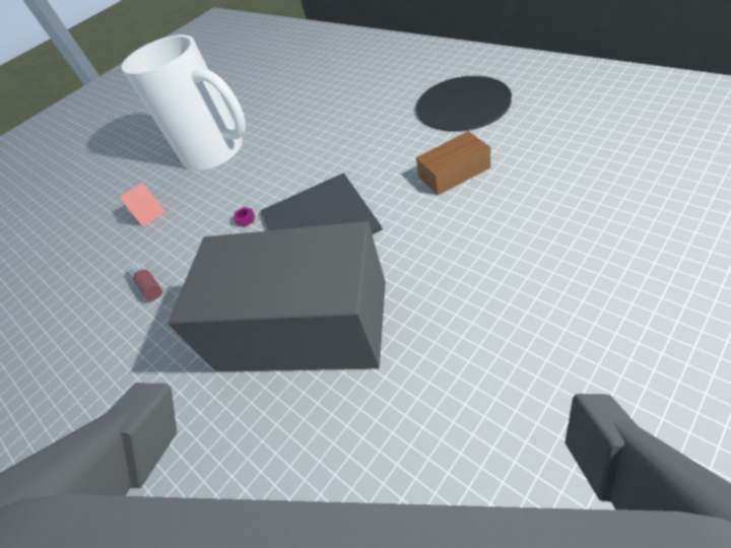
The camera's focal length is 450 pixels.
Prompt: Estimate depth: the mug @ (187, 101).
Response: The camera is 41.5 centimeters from the mug @ (187, 101).

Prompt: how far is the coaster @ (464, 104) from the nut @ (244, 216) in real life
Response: Approximately 23.7 centimeters.

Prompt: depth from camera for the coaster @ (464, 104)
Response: Around 43.7 centimeters.

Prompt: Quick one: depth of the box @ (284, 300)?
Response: The camera is 25.0 centimeters from the box @ (284, 300).

